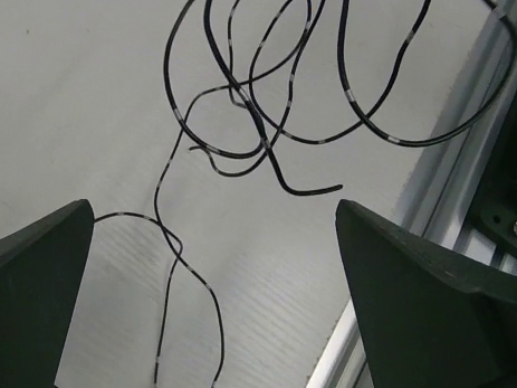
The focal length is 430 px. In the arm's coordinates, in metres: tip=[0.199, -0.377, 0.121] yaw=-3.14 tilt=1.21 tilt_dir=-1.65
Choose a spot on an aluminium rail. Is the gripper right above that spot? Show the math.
Aluminium rail: at (439, 209)
Spot straight below the gripper: (156, 251)
Offset right in the picture ≈ 0.196 m
Offset up in the picture ≈ 0.033 m
Picture right, in the arm's axes = (cos(yaw), sin(yaw)) = (cos(-3.14), sin(-3.14)) = (-1.000, -0.002)
Picture up, in the arm's axes = (-sin(yaw), cos(yaw)) = (0.002, -1.000)
Move = offset right * picture right + offset up * picture up = 0.196 * (-1.000, -0.002) + 0.033 * (0.002, -1.000) = (-0.196, -0.033) m
Goal = tip + move = (0.199, -0.377) + (-0.196, -0.033) = (0.003, -0.410) m
Distance to move = sqrt((-0.196)^2 + (-0.033)^2) = 0.199 m
Lined up (within 0.02 m)? 0.199 >= 0.02, so no
